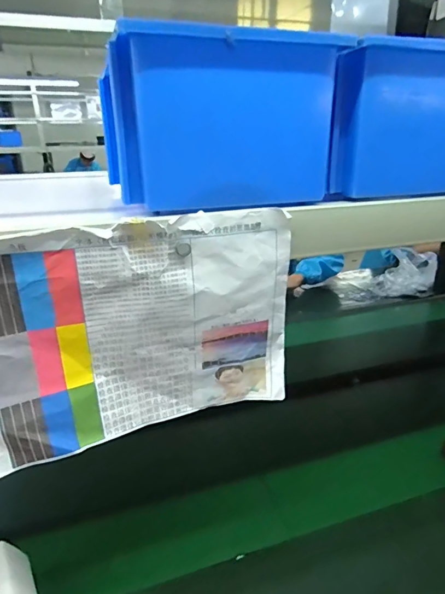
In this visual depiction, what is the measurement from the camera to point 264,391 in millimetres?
460

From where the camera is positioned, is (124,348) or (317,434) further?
(317,434)

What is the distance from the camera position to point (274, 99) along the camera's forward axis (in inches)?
14.93

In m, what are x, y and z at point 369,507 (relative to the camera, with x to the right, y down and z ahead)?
(0.227, 0.325, 0.629)

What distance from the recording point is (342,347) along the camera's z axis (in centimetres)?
132.9

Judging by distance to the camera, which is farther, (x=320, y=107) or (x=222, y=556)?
(x=222, y=556)

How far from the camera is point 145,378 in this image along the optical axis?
0.410 metres

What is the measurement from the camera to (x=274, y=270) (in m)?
0.408

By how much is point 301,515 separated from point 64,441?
41.4 centimetres

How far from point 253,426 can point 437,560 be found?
1.286 ft

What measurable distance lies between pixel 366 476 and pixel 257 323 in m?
0.419

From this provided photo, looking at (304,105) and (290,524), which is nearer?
(304,105)

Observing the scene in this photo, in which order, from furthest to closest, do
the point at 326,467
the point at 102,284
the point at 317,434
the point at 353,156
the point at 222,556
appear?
the point at 317,434 → the point at 326,467 → the point at 222,556 → the point at 353,156 → the point at 102,284

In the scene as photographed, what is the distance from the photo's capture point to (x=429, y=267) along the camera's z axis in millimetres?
1470

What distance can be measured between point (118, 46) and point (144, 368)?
0.930 ft

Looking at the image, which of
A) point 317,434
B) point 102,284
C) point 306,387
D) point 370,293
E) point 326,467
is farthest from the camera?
point 370,293

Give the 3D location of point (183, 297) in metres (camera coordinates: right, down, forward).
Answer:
(-0.037, 0.000, 0.385)

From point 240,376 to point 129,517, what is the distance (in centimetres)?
34.1

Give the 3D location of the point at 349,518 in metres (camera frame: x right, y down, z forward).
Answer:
(0.190, 0.333, 0.611)

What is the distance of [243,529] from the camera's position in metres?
0.601

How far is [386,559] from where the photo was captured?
1.867 feet

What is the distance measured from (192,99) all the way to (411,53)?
0.213 m

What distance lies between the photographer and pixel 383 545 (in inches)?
22.98
